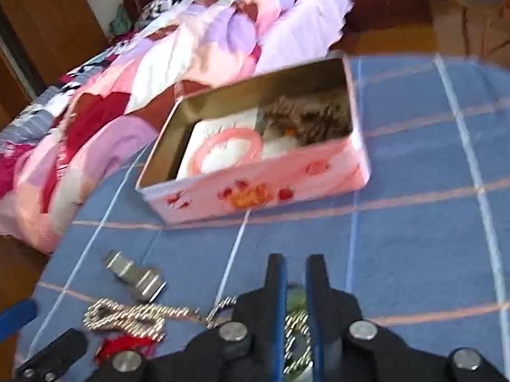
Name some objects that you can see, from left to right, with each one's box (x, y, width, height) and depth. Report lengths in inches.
- silver bead chain: [83, 297, 153, 44]; 9.0 in
- red tassel: [95, 335, 62, 29]; 8.1 in
- floral tin box: [136, 54, 234, 170]; 13.2 in
- pink ring: [189, 127, 74, 48]; 12.9 in
- silver bead chain: [284, 309, 28, 66]; 7.1 in

